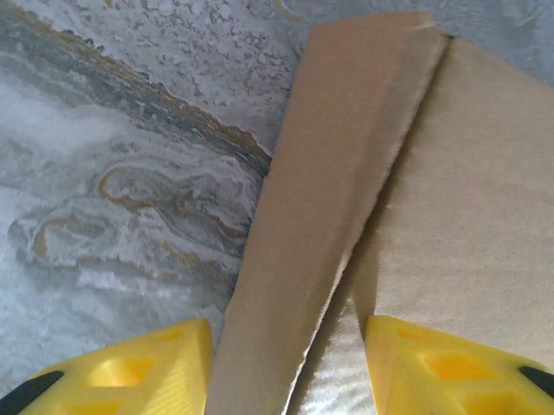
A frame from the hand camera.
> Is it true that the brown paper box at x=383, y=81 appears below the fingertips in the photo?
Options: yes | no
no
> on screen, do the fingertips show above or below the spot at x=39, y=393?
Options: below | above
above
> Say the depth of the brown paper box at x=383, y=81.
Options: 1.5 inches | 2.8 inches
2.8 inches
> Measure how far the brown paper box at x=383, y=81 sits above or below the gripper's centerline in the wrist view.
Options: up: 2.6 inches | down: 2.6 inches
up: 2.6 inches
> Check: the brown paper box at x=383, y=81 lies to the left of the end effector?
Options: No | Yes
No
